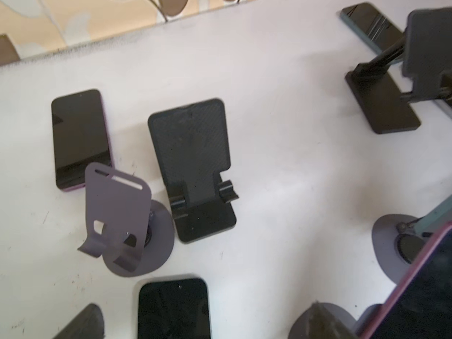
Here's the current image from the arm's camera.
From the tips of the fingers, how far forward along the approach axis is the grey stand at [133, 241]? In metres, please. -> Around 0.115 metres
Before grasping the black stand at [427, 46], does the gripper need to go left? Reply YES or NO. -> NO
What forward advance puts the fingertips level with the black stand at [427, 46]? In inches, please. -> Around 10.2 inches
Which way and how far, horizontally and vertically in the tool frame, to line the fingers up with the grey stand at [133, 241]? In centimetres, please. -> Left by 6.8 centimetres / down by 6.5 centimetres
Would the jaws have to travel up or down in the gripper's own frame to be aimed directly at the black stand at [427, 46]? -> Up
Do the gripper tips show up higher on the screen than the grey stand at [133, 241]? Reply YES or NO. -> NO
